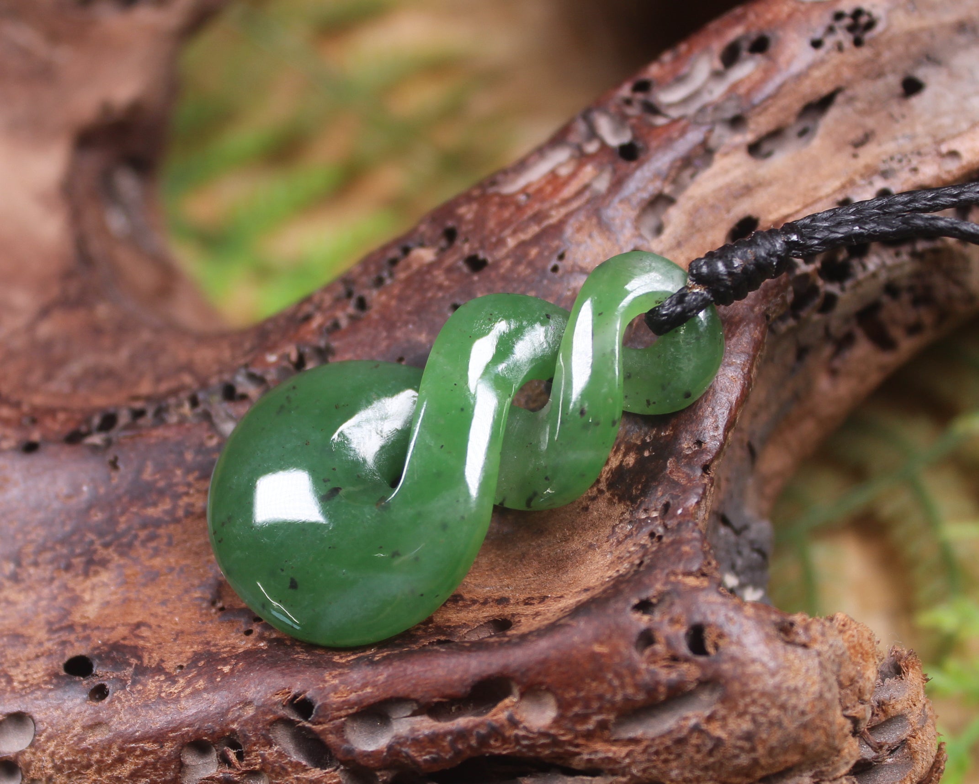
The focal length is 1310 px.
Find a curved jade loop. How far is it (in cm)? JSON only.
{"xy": [435, 447], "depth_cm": 10.5}
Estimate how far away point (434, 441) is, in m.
0.10
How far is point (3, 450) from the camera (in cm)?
12.7
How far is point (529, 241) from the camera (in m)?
0.12
